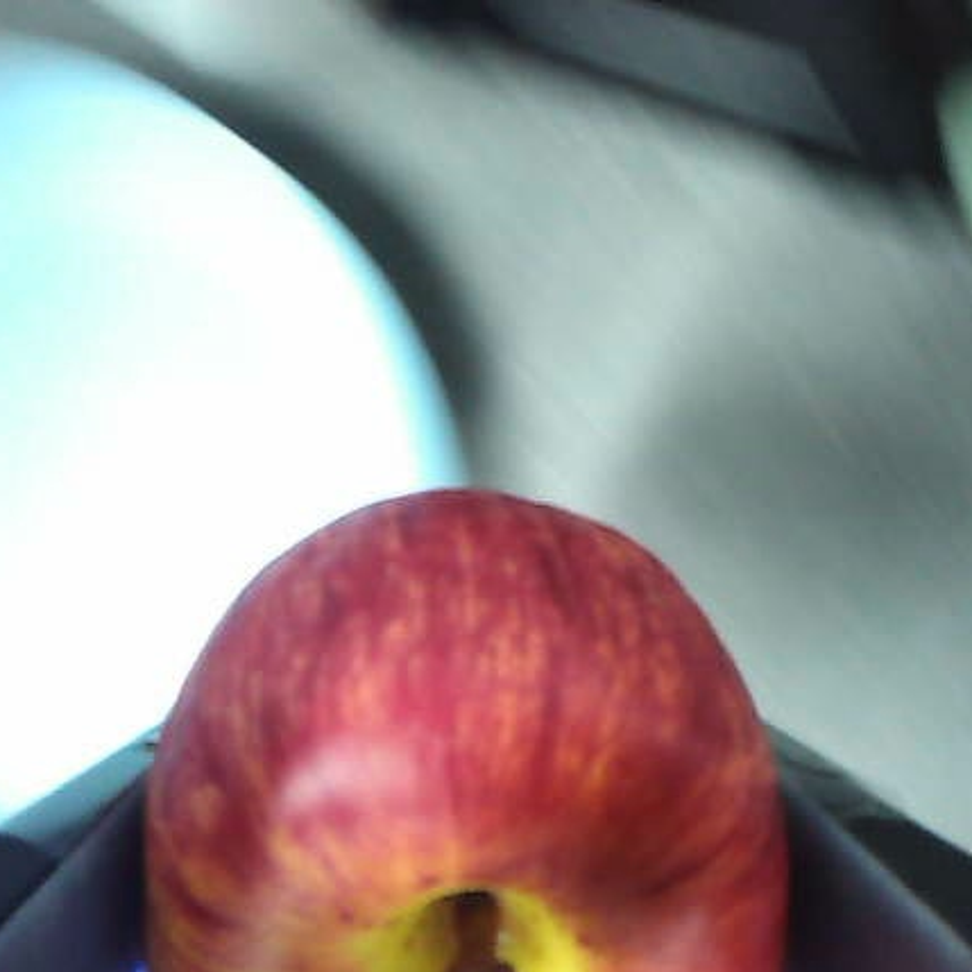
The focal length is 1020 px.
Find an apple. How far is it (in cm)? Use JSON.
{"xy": [470, 794], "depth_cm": 8.3}
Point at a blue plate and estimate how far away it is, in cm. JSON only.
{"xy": [37, 431], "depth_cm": 26.2}
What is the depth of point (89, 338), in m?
0.257
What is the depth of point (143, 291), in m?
0.252
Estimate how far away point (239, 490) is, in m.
0.247
